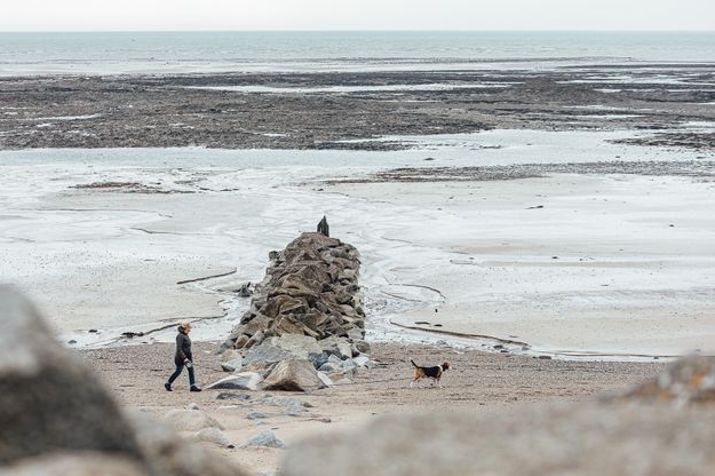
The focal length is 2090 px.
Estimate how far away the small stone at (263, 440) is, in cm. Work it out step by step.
Opposite edges: (244, 443), (283, 444)
True span ≈ 35.0 cm
Span in pixels = √((283 − 244)² + (444 − 443)²) = 39 px
Depth = focal length × true span / span in pixels = 2090 × 35.0 / 39 = 1875.6 cm
